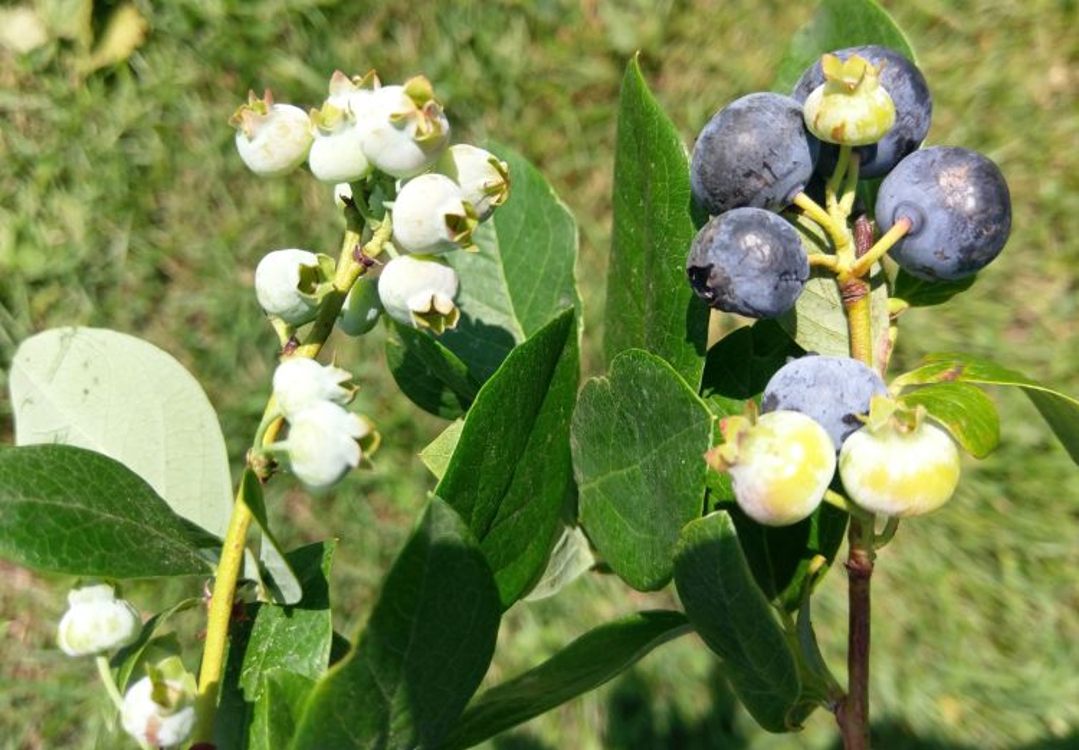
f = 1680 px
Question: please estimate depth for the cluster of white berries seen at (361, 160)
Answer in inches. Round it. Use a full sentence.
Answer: Looking through the camera, the cluster of white berries seen at (361, 160) is about 7 inches away.

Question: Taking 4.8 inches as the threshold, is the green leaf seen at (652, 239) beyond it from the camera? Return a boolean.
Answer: true

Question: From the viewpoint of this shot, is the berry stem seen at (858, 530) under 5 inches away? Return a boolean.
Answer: false

